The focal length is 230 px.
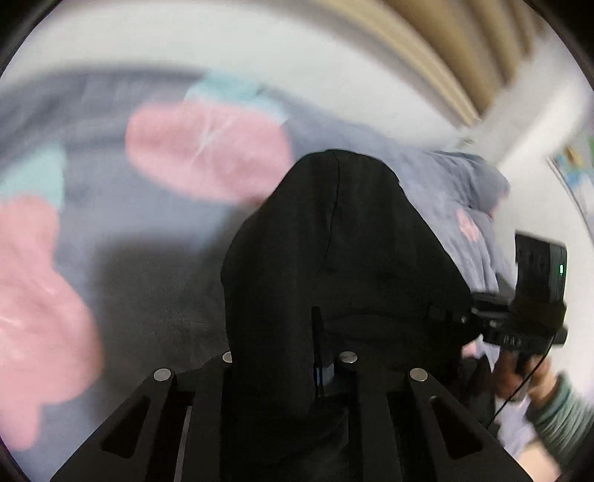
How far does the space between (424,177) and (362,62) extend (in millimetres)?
299

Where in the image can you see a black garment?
[345,252]

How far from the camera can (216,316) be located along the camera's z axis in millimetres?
150

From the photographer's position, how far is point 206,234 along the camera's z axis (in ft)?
0.59

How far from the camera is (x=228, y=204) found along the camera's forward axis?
0.20 meters

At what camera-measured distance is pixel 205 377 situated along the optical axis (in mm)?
69

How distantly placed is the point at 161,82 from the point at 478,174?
836 millimetres

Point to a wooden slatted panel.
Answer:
[463, 55]

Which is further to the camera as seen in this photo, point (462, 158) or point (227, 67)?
point (462, 158)

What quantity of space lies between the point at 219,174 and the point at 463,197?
0.71 m

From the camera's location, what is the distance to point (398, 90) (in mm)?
396

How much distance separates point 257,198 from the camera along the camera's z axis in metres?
0.23

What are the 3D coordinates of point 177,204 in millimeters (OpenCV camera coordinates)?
(-99, -41, 177)

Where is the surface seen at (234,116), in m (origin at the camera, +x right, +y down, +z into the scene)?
(-0.073, -0.169, 0.243)

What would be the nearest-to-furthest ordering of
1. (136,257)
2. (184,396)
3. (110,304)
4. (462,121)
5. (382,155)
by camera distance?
(184,396)
(110,304)
(136,257)
(382,155)
(462,121)

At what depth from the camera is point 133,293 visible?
128mm

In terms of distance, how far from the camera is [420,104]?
1.454 feet

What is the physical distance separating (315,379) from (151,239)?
0.15m

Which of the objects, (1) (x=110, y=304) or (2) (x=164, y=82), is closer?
(1) (x=110, y=304)

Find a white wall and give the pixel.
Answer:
[259,44]
